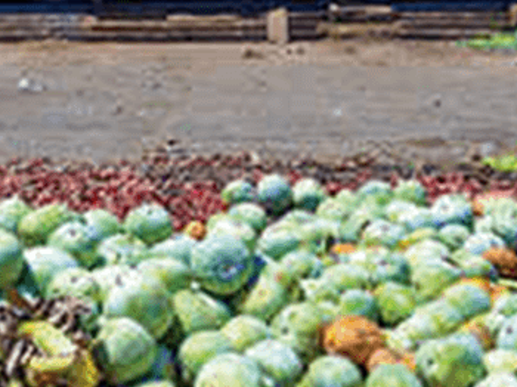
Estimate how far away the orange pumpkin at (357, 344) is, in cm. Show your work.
Endpoints: (327, 325), (382, 347)
Physical span ≈ 20.5 cm
Span in pixels = √((382 - 327)² + (347 - 325)²) = 59 px
Focal length ≈ 990 px
Distance from the camera = focal length · physical span / span in pixels = 990 · 20.5 / 59 = 344.0 cm
